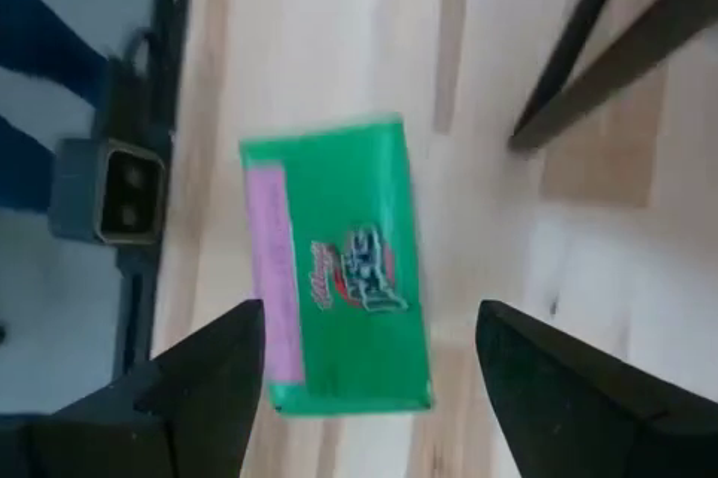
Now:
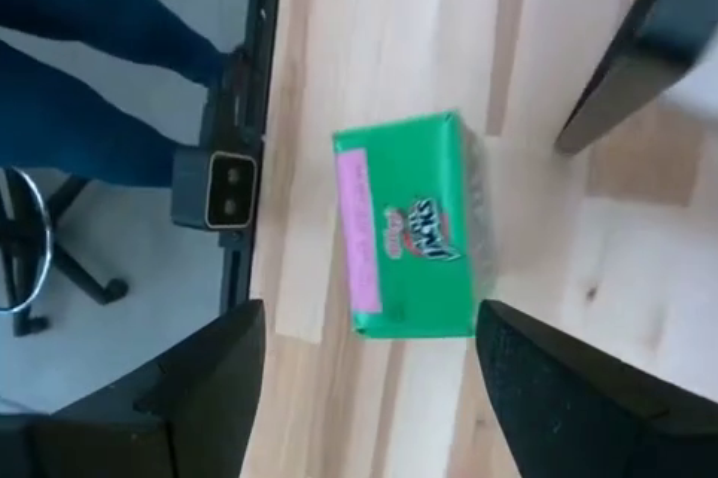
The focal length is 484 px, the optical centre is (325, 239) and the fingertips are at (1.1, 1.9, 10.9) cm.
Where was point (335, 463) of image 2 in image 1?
out of view
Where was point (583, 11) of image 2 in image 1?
out of view
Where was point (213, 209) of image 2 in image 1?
[108, 217]
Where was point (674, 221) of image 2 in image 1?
[631, 224]
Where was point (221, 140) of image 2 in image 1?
[119, 134]
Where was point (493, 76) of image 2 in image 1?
[439, 70]
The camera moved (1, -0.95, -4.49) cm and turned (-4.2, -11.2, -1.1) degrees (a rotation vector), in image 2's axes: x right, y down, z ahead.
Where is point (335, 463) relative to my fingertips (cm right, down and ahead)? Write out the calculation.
Match in image 1: out of view, so can't triangulate
Depth ≈ 30.3 cm
Right of the camera ≈ 0.6 cm
Down from the camera ≈ 14.2 cm
Offset = (right, down, depth) - fingertips = (0.6, 14.2, 30.3) - (1.1, 1.9, 10.9) = (-0.5, 12.3, 19.4) cm
Between the fingers? no
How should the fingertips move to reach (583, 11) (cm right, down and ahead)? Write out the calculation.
Match in image 1: out of view, so can't triangulate
Depth ≈ 23.9 cm
Right of the camera ≈ 12.9 cm
Down from the camera ≈ -11.4 cm
Offset = (right, down, depth) - fingertips = (12.9, -11.4, 23.9) - (1.1, 1.9, 10.9) = (11.8, -13.3, 13.0) cm
Between the fingers? no
